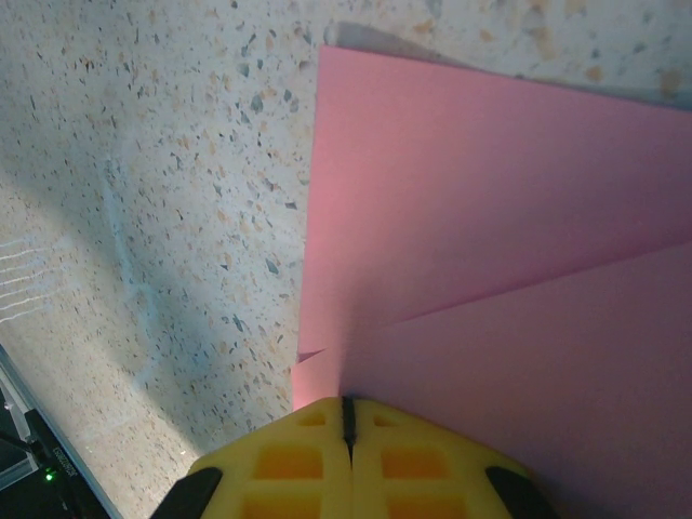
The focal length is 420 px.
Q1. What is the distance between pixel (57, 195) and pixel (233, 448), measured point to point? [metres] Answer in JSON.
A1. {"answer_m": 0.168}

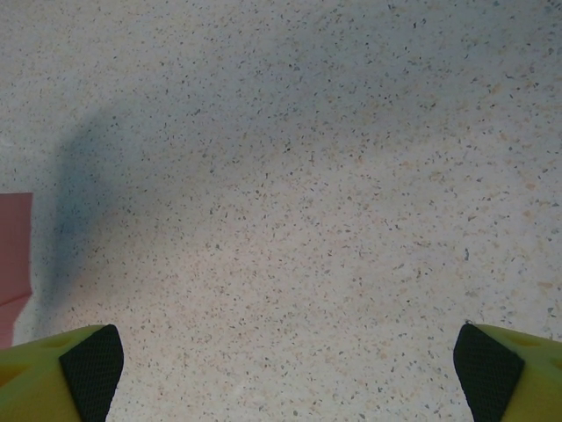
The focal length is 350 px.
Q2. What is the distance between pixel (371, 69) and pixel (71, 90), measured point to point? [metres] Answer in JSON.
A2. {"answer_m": 0.344}

